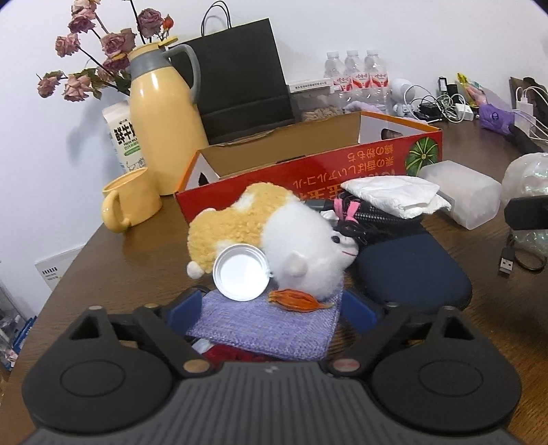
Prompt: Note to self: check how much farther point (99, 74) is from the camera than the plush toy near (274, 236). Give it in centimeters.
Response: 25.9

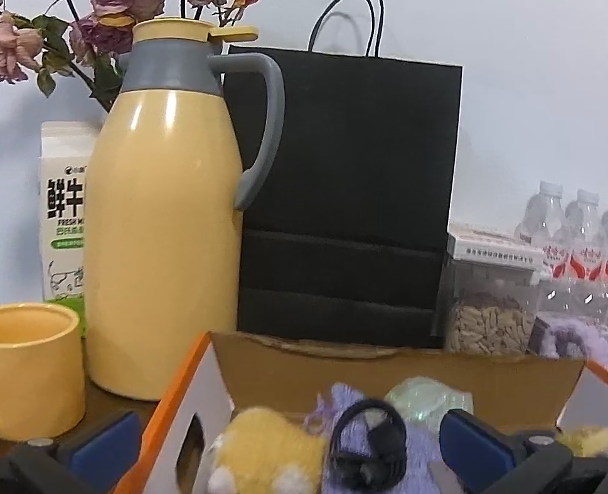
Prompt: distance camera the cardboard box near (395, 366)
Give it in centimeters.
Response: 34.1

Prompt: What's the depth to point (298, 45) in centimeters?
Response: 56.3

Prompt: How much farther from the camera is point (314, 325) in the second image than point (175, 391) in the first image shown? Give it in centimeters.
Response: 45.1

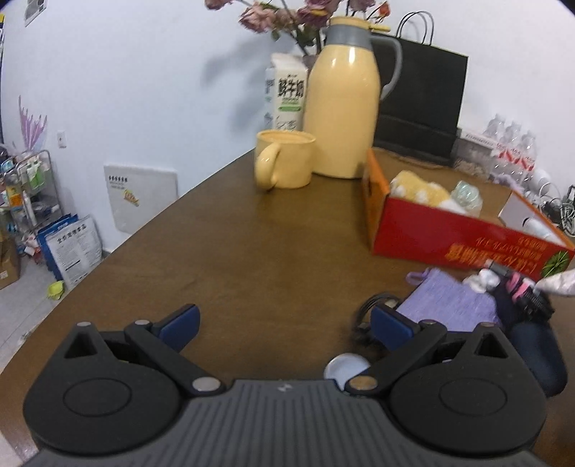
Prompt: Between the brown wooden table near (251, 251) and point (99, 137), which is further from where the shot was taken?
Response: point (99, 137)

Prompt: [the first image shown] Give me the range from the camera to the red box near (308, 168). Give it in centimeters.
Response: 25.0

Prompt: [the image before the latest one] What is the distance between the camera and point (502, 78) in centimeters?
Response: 55.8

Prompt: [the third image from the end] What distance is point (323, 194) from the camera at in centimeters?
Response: 26.9

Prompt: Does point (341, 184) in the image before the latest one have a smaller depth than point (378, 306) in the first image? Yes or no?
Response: No

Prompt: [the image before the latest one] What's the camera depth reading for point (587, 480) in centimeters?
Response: 7.4

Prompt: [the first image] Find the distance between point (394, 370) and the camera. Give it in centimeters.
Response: 5.3

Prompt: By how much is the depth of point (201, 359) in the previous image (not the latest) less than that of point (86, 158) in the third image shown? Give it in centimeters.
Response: 67.0

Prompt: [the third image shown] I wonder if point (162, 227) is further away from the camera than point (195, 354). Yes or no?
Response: Yes

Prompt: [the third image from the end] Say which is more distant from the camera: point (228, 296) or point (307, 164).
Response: point (307, 164)

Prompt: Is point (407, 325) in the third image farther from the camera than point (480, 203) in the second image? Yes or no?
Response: No

